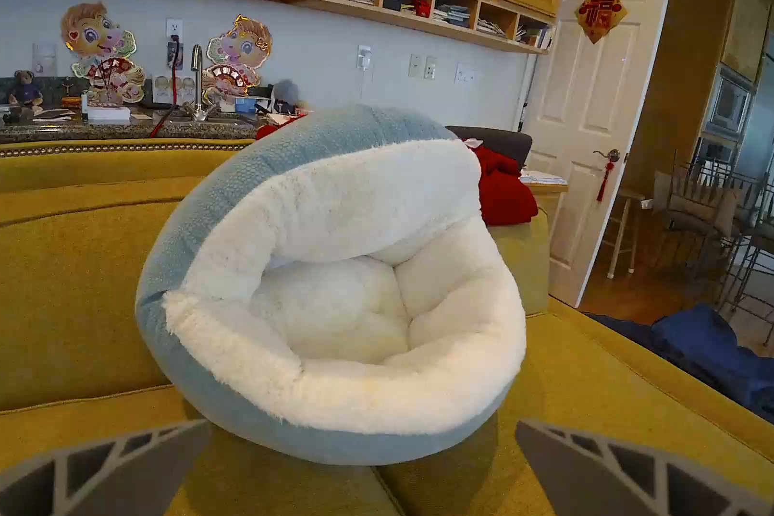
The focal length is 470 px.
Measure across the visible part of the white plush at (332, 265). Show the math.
Real span ≈ 24.4 cm
Opposite edges: (310, 162), (370, 433)
Span in pixels = √((370 - 310)² + (433 - 162)²) = 278 px
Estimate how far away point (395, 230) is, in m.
0.555
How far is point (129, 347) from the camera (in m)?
0.597
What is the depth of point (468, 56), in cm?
248.7
